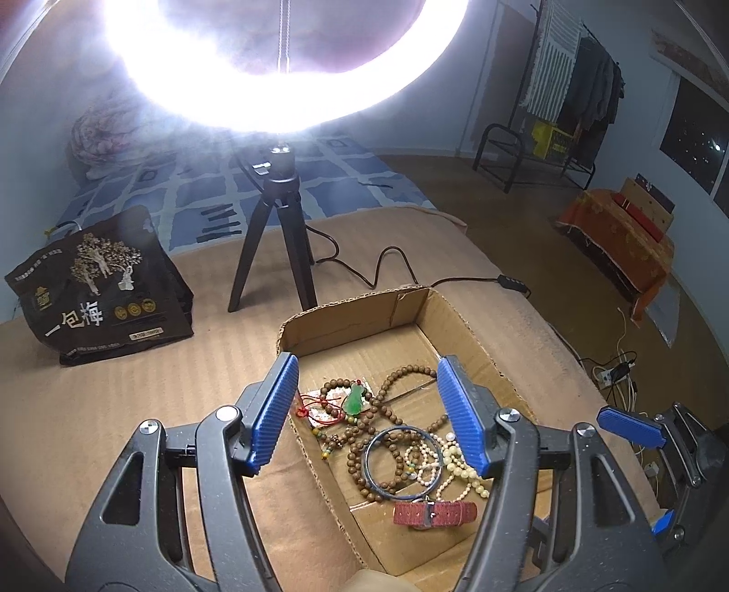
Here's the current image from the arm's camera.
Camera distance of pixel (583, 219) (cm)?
It's about 116.7 cm away.

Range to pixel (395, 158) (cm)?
Maybe 167.1 cm.

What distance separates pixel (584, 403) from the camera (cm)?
That's 27.4 cm.

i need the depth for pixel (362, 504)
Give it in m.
The camera is 0.186 m from pixel (362, 504).

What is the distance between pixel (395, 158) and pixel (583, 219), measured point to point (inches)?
Close to 47.7 in.

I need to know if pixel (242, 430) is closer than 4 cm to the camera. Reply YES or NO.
NO

